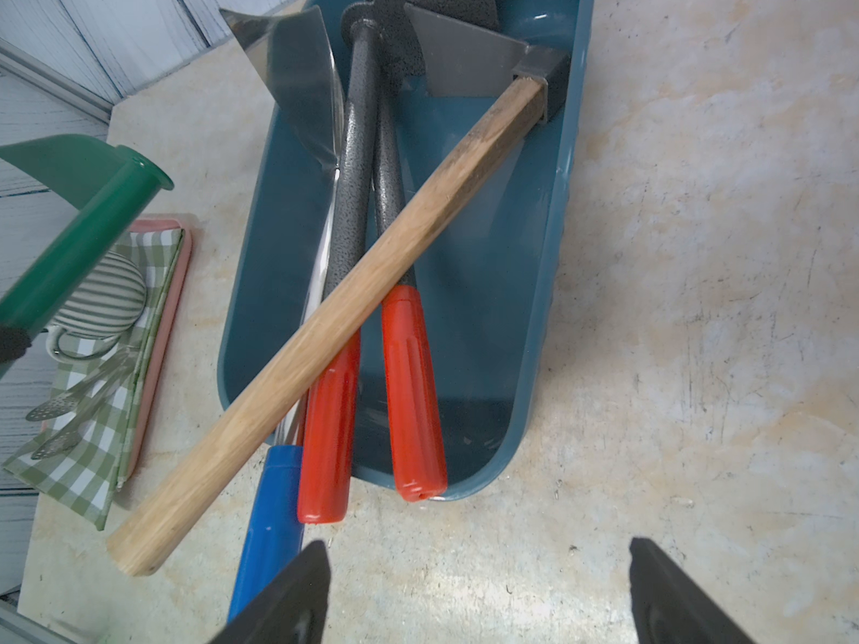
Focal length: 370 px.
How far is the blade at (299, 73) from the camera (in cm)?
25.2
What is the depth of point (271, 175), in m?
0.275
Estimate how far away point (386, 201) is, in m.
0.229
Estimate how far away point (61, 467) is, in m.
0.436
